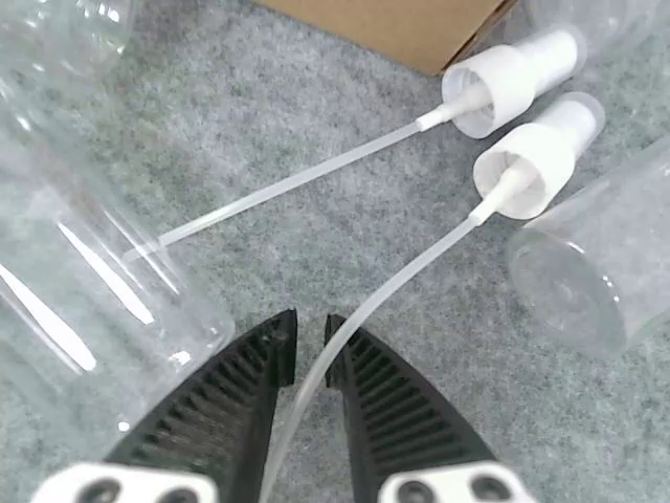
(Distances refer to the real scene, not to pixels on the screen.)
[request] Any idea how far point (x=309, y=450) is from point (x=631, y=476)?
[reply] about 0.121 metres
[request] What's the z-distance of point (x=430, y=180) from the camera?
[reply] about 0.176 metres
[request] the depth at point (x=454, y=156)?
[reply] about 0.178 metres
[request] the depth at point (x=451, y=352)?
[reply] about 0.170 metres
[request] So how far away from us is point (x=309, y=450) in this picture?
[reply] about 0.163 metres
[request] How much distance separates the camera from point (x=631, y=476)?
[reply] about 0.176 metres
[request] Need depth of point (x=96, y=420) from the camera.
[reply] about 0.156 metres
[request] Along the viewing direction, how far away is point (x=92, y=390)?
[reply] about 0.157 metres
